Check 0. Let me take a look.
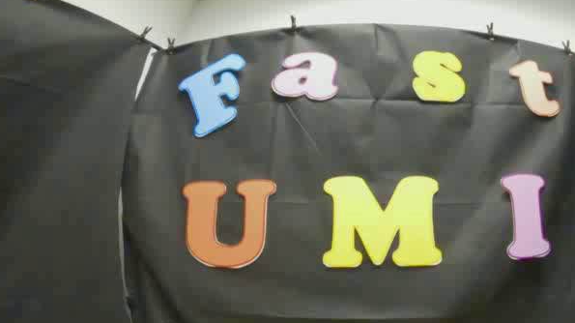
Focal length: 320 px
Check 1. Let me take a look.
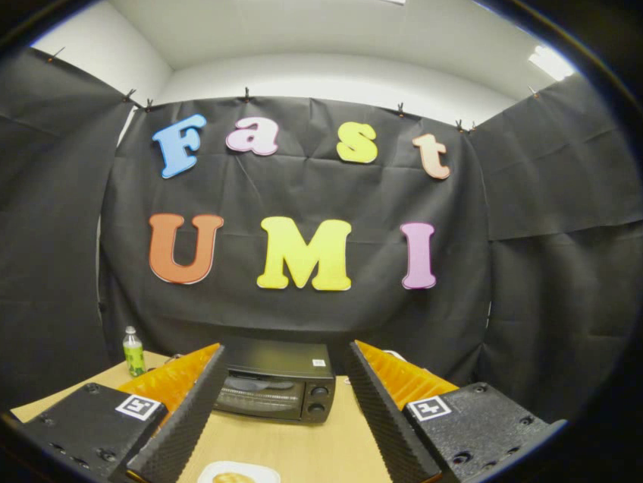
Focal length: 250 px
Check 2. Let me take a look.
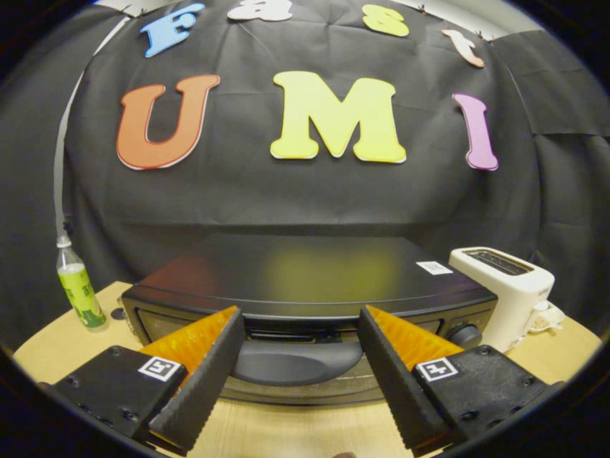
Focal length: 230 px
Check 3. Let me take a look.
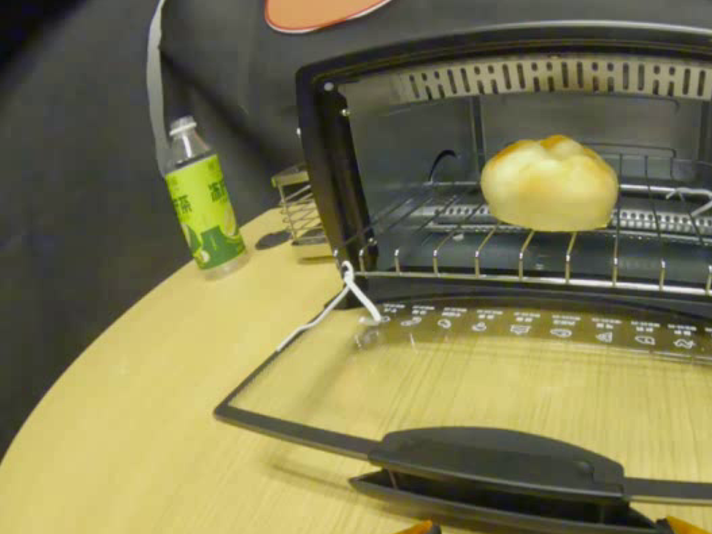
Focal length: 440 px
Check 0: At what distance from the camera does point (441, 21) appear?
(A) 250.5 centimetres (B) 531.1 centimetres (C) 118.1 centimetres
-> (C)
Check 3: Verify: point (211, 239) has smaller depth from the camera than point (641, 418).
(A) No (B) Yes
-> (A)
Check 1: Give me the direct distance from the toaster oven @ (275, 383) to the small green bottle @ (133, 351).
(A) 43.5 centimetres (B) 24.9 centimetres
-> (A)
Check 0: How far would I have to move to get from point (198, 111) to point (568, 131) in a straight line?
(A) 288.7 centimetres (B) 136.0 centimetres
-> (B)
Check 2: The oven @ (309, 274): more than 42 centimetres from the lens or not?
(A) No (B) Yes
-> (A)
